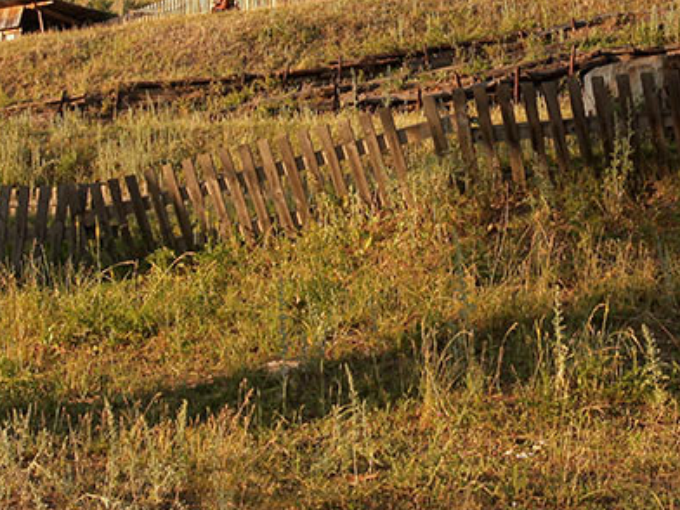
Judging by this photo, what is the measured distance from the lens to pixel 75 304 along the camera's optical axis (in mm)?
9772

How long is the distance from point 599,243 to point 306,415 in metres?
3.25

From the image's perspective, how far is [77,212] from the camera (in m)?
11.5

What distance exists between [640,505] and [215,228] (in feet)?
19.2

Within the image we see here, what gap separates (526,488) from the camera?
6.35 meters

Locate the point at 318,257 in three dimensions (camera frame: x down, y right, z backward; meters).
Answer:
(0.01, -0.21, -10.30)

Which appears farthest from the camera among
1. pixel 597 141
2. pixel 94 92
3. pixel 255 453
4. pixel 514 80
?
pixel 94 92

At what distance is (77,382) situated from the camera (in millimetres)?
8244

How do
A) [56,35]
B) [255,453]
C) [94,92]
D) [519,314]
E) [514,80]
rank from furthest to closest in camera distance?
[56,35]
[94,92]
[514,80]
[519,314]
[255,453]

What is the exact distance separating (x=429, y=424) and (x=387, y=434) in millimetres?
287

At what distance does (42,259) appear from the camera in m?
11.2

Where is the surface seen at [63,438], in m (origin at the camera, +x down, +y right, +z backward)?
(0.99, -1.49, -6.96)

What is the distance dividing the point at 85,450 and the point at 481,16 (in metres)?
26.6

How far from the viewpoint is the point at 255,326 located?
9141mm

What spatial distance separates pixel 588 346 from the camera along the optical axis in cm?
815

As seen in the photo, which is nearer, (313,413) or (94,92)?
(313,413)

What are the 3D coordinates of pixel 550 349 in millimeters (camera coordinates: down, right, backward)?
(538, 1176, -8246)

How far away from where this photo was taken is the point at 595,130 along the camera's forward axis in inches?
429

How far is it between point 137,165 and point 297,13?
731 inches

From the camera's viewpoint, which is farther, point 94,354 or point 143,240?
point 143,240

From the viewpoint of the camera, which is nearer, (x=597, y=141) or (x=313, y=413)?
(x=313, y=413)

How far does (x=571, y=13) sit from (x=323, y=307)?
22.7 meters

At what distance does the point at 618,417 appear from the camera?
24.3ft
